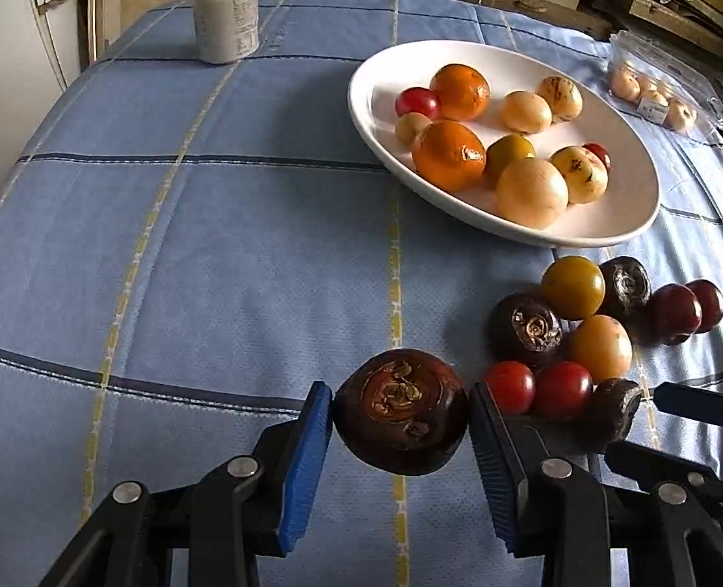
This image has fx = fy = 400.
depth to the point at [541, 477]: 7.1 cm
the point at [134, 504] depth (from camera): 6.5 cm
the point at [309, 84] depth (from camera): 31.8 cm
the point at [413, 454] depth from viewpoint: 10.5 cm
Euclidean distance the point at [491, 379] to the point at [134, 504]: 15.8 cm
range to the point at [357, 162]: 26.8 cm
the point at [491, 379] depth value: 17.9 cm
distance from the point at [357, 162] to the point at [413, 454]: 21.3 cm
